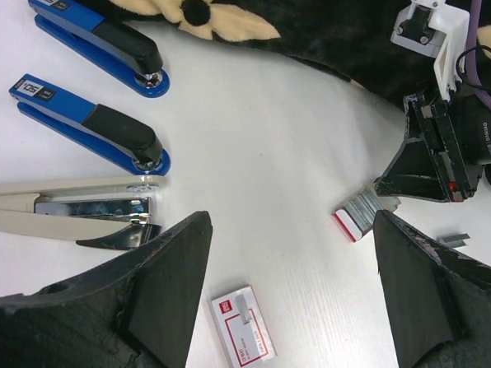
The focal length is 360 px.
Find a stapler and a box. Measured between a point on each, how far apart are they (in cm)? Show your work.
Stapler: pixel (105, 40), depth ≈ 33.5 cm
Box: pixel (236, 308), depth ≈ 32.5 cm
Offset in the image plane ≈ 27.9 cm
Depth offset = 33.5 - 32.5 = 1.0 cm
Distance = sqrt(offset in the image plane^2 + depth offset^2) = sqrt(27.9^2 + 1.0^2) = 27.9 cm
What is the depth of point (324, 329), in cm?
34.9
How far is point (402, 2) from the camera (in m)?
0.339
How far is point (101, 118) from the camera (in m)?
0.307
